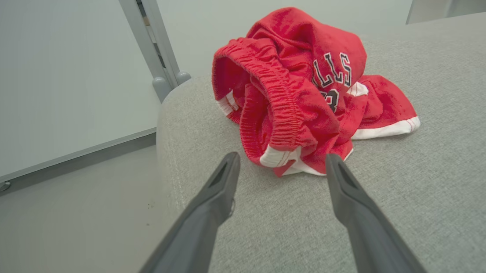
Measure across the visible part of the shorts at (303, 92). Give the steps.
Physical size ~ 12.7 cm
Edges: (239, 128), (366, 58)
Size in the image = sqrt((366 - 239)**2 + (128 - 58)**2) = 145 px
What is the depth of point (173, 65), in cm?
62.0
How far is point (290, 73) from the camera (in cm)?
16.4
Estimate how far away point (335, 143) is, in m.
0.189
